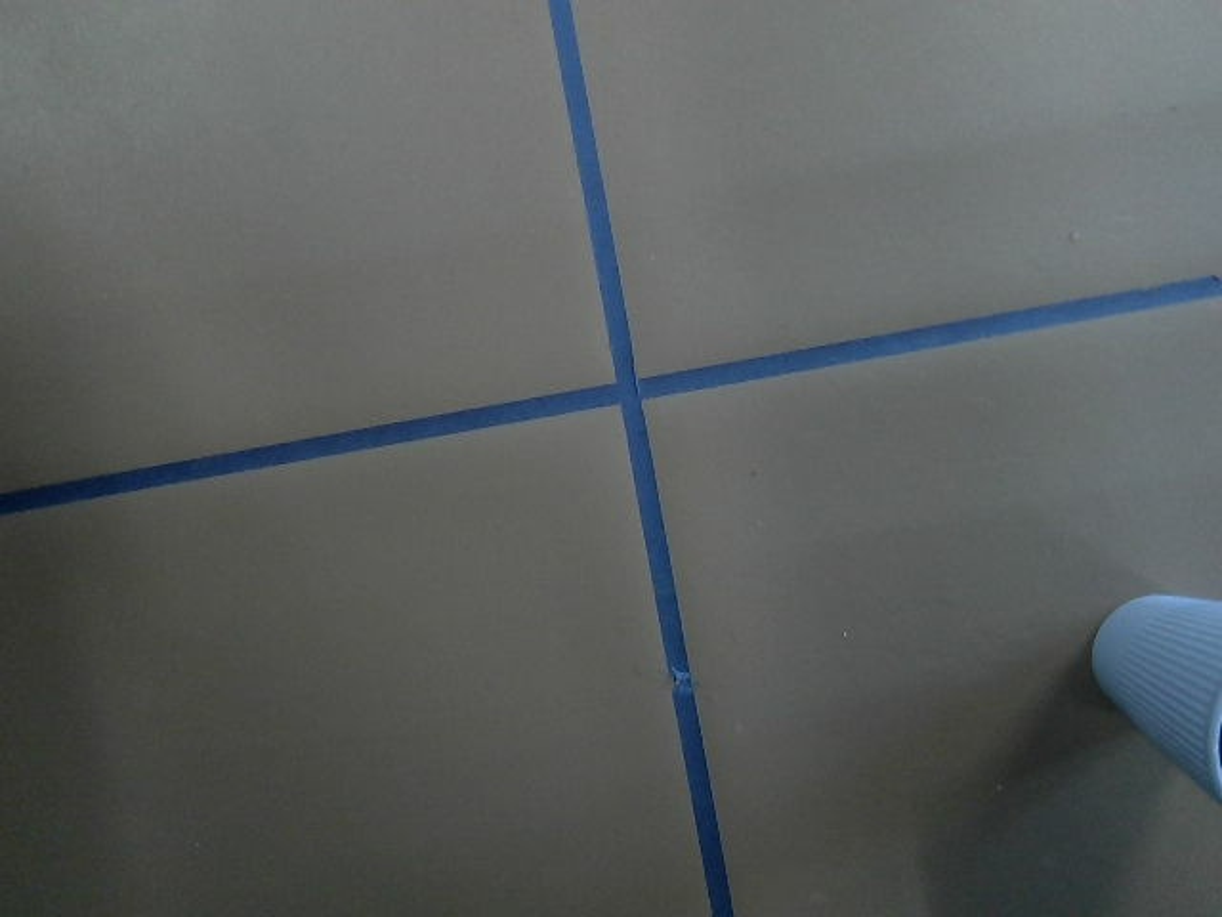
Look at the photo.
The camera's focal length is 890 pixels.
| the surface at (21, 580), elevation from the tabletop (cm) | 0.0 |
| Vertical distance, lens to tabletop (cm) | 39.2 |
